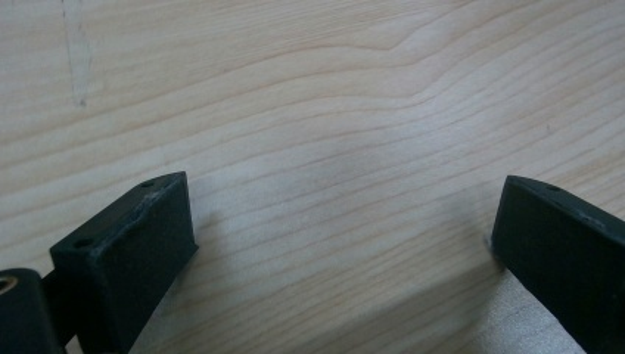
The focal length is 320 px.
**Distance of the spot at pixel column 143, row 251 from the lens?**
Approx. 6.7 cm

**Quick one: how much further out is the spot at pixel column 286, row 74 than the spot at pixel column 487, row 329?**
Approx. 3.7 cm

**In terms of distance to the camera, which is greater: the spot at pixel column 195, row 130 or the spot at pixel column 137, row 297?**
The spot at pixel column 195, row 130

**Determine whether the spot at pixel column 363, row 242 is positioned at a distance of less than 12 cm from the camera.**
Yep

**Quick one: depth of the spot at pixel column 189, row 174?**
Approx. 10.8 cm

